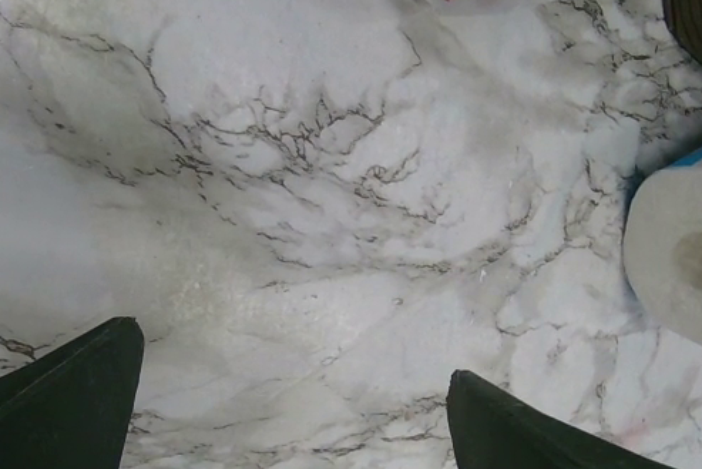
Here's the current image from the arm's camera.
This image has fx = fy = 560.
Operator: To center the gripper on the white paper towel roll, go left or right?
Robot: Right.
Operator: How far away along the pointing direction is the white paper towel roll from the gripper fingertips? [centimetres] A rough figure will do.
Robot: 13 cm.
